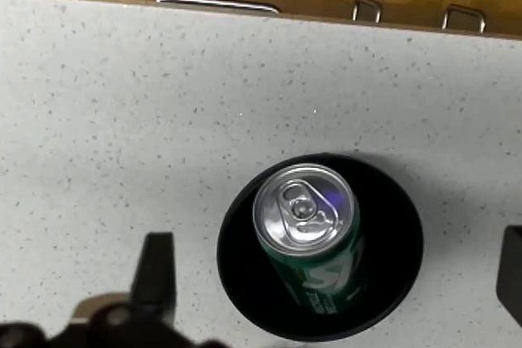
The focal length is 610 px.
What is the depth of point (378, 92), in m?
0.384
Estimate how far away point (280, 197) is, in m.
0.324
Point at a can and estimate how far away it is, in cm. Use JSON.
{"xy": [304, 209], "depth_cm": 31.9}
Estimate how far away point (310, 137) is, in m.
0.395
